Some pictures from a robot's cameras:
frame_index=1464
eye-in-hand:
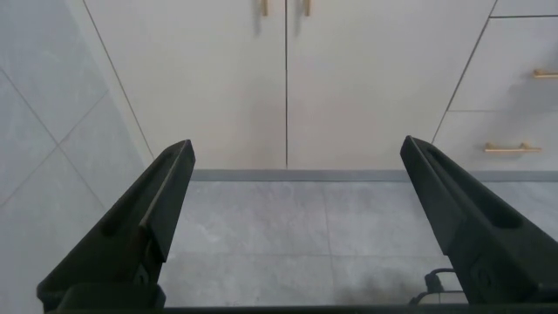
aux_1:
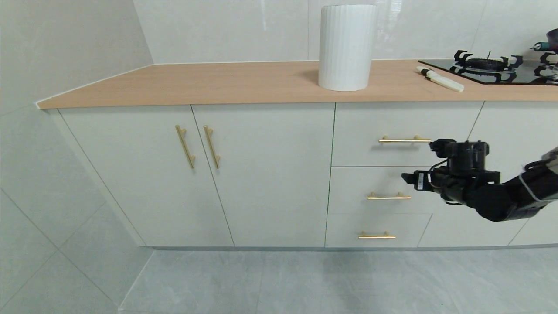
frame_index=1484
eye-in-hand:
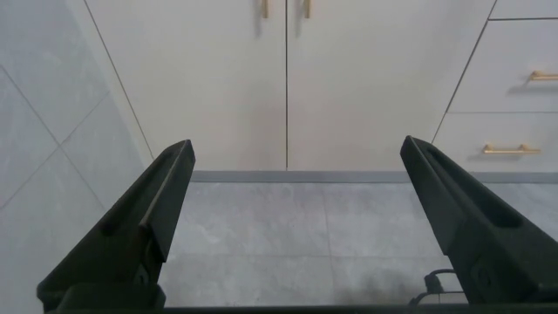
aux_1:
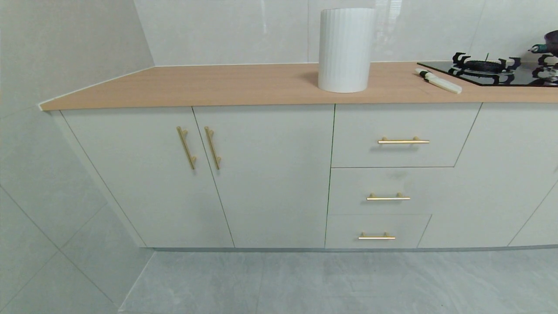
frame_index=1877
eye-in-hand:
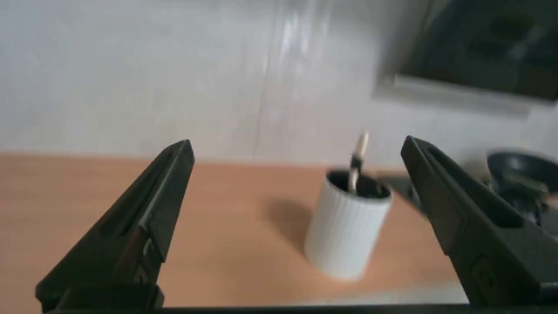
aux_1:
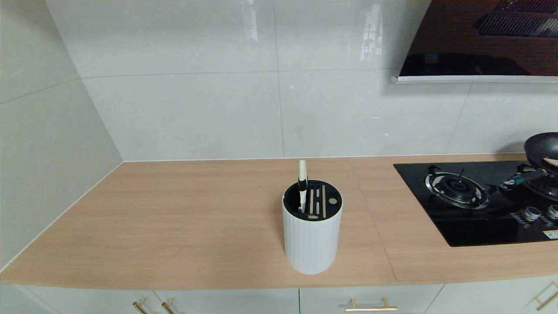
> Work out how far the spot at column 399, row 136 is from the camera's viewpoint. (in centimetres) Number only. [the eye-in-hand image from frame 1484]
78.8
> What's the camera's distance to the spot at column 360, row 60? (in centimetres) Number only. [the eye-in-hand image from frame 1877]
101.2
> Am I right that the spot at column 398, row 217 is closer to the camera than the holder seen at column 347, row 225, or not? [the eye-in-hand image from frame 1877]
nope
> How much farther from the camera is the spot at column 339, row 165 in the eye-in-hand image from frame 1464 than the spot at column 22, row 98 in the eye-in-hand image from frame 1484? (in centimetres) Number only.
39.4
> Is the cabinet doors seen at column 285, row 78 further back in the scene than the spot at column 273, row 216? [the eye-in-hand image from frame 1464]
nope
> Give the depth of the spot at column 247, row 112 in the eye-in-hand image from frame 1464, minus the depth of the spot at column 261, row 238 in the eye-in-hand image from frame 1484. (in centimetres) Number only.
-12.1
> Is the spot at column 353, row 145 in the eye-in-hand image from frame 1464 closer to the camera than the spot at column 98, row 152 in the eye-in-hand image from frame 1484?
nope
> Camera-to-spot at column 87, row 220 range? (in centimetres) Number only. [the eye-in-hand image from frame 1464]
64.6
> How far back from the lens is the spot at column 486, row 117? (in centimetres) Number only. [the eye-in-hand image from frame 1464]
73.2
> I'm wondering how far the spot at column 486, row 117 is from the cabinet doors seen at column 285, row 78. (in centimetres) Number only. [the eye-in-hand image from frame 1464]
53.2
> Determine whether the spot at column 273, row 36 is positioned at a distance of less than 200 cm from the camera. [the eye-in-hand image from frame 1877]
yep
